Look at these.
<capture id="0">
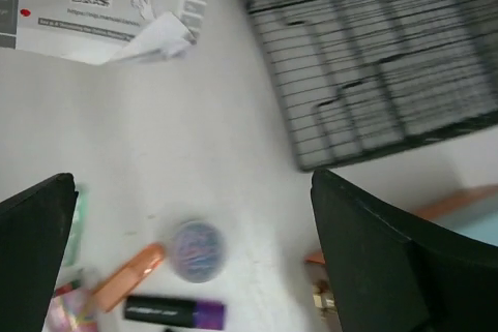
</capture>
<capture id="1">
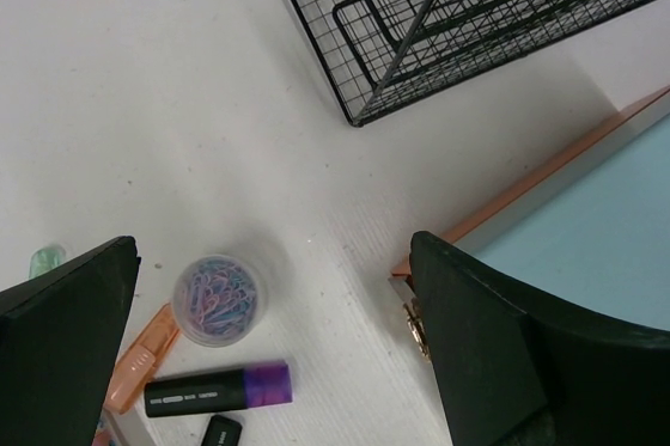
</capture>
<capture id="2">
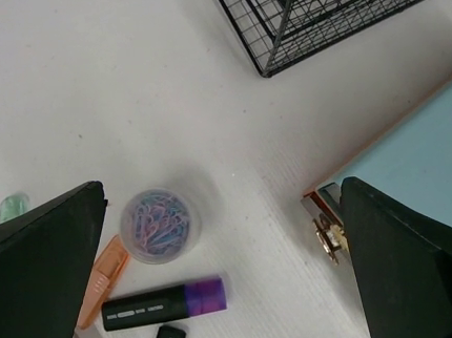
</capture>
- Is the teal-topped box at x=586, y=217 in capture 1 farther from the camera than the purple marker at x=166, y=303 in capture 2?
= No
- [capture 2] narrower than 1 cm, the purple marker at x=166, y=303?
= No
